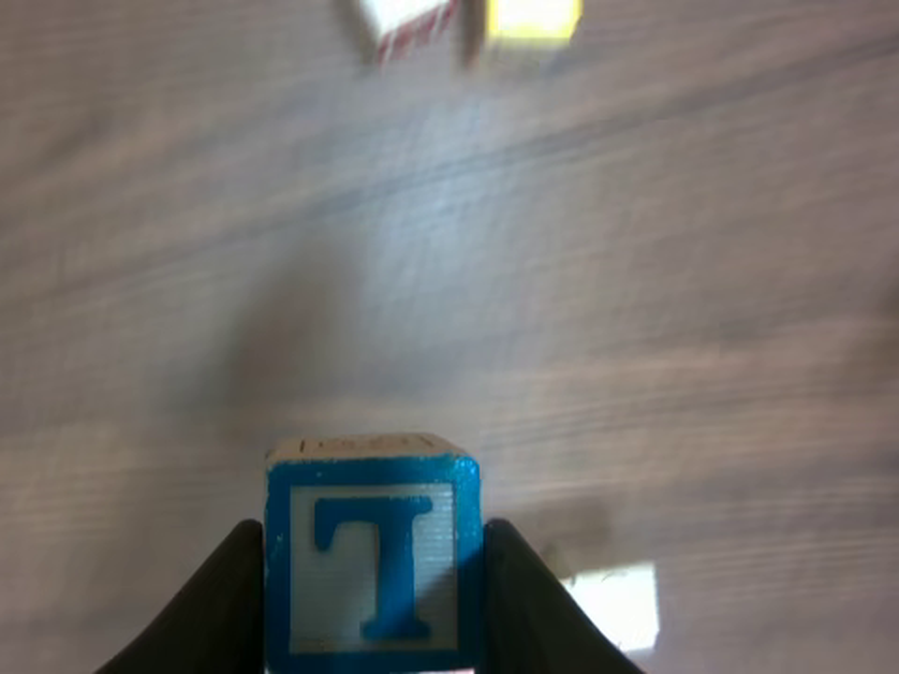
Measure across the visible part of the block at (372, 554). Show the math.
True size ~ 2.9 cm
Endpoints: (266, 554), (482, 554)
Apparent size = 482 - 266 = 216 px
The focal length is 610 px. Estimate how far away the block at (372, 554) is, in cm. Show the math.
Depth = focal length * true size / apparent size = 610 * 2.9 / 216 = 8.2 cm
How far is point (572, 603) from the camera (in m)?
0.069
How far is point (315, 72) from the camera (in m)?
0.229
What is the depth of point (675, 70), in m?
0.233
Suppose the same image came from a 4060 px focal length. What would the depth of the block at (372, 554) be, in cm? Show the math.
Depth = focal length * true size / apparent size = 4060 * 2.9 / 216 = 54.5 cm
